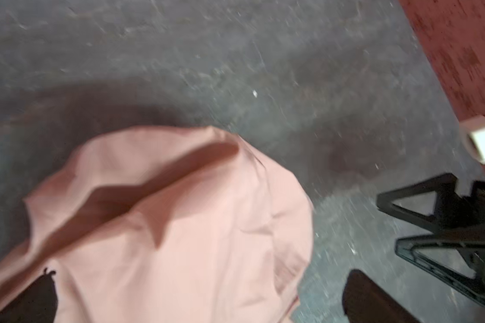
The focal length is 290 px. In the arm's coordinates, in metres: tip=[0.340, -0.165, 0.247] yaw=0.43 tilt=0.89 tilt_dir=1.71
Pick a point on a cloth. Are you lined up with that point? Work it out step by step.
Cloth: at (173, 222)
Going straight down, the gripper lands at: (145, 269)
Gap right in the image ≈ 0.016 m
Gap up in the image ≈ 0.025 m
Image right, in the arm's axes = (cos(yaw), sin(yaw)) = (cos(0.43), sin(0.43)) = (0.909, 0.417)
Image up, in the arm's axes = (-sin(yaw), cos(yaw)) = (-0.417, 0.909)
Move = gap right × image right + gap up × image up = 0.016 × (0.909, 0.417) + 0.025 × (-0.417, 0.909) = (0.004, 0.029) m
Goal = tip + move = (0.340, -0.165) + (0.004, 0.029) = (0.344, -0.136) m
Distance to move = √(0.004² + 0.029²) = 0.029 m
Lined up (within 0.02 m)? 0.029 ≥ 0.02, so no
